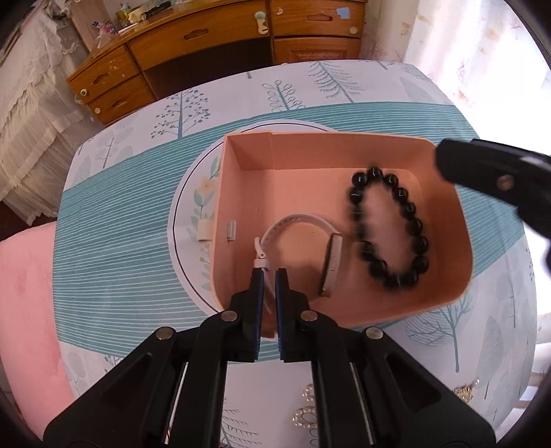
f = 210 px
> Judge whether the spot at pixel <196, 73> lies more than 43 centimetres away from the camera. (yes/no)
yes
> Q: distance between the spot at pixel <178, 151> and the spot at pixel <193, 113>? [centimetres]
6.2
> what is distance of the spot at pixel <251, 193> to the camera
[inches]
6.9
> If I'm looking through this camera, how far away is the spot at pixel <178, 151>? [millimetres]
213
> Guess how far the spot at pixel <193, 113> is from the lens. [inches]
9.3
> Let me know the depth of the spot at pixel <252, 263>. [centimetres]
15.5
